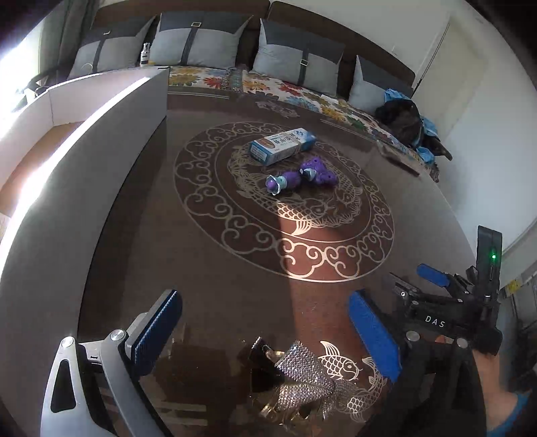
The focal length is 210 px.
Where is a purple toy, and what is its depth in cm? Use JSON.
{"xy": [314, 170], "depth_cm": 28.6}
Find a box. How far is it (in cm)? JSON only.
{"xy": [271, 149], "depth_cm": 28.1}
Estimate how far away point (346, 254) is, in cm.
23.7
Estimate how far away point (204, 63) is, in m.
0.83
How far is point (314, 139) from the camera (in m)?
0.34
